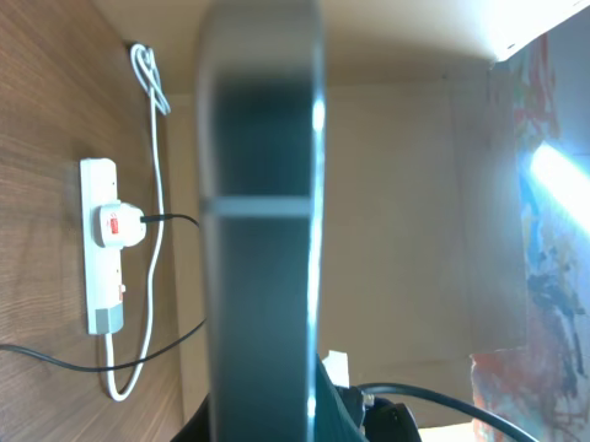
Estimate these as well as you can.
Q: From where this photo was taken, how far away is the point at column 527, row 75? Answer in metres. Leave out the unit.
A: 2.817
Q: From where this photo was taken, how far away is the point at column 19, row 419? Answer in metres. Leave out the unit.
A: 0.308
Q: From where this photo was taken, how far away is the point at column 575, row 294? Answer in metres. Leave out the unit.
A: 2.504
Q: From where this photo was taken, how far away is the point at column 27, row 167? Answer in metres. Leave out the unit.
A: 0.340
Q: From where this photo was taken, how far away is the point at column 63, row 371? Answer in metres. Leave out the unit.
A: 0.380
